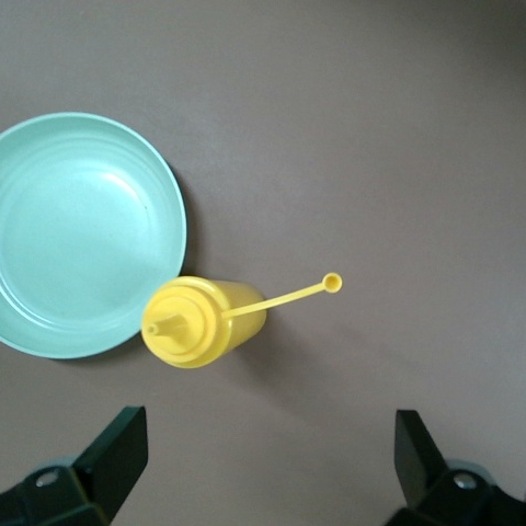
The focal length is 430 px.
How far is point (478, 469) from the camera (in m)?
0.342
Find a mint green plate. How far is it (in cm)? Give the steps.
Pixel: (67, 216)
Edge pixels: (67, 113), (67, 357)
Size in pixels = 357 - 113 = 244 px
Physical size ≈ 19.8 cm
Depth = focal length × physical size / size in pixels = 430 × 19.8 / 244 = 34.9 cm
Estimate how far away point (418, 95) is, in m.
0.363
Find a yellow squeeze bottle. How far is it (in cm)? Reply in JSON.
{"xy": [196, 318], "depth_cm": 20.7}
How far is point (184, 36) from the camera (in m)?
0.373
